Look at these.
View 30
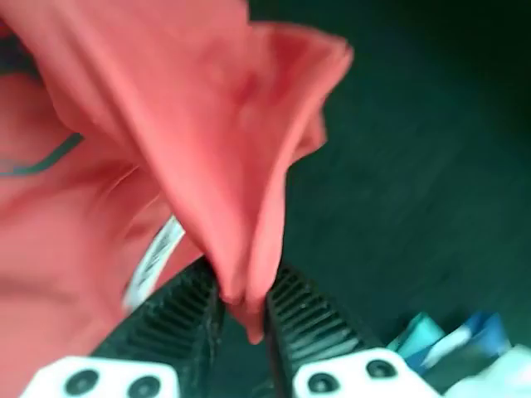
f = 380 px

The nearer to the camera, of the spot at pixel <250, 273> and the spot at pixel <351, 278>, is the spot at pixel <250, 273>.
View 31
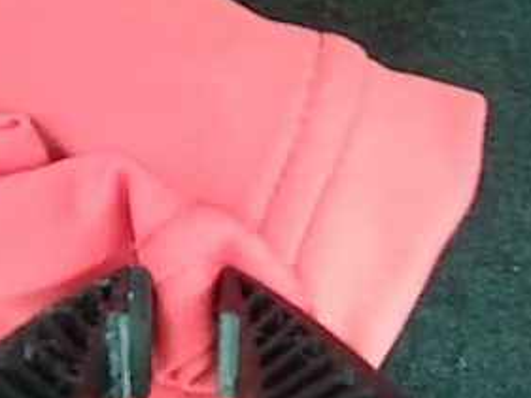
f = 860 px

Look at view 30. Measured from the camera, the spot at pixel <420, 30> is 234 millimeters away.
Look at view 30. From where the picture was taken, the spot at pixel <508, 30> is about 250 millimeters away.
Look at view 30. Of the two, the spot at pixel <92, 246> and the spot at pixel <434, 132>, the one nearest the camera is the spot at pixel <92, 246>.
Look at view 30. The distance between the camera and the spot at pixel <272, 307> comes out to 99 millimeters.
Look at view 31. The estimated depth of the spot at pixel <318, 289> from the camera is 146 millimeters.
